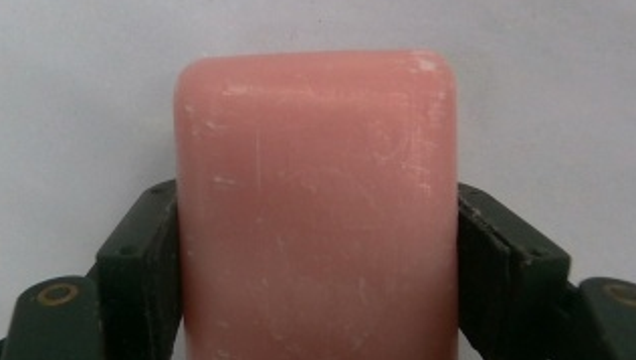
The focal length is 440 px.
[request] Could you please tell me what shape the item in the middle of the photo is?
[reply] Rectangular with rounded corners
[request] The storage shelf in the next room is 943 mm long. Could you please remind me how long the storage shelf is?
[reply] The storage shelf is 943 mm long.
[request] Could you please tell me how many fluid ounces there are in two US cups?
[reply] 16 US fluid ounces
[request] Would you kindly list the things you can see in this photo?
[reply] I can see a pink block that looks like a bar of soap, dark gripper fingers on either side of it, and a pale grey background.
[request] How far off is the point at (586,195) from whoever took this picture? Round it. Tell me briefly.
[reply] About 0.11 metres from the camera.
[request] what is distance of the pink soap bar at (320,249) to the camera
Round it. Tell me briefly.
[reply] It's 0.07 metres away.
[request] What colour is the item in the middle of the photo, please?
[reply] Pink
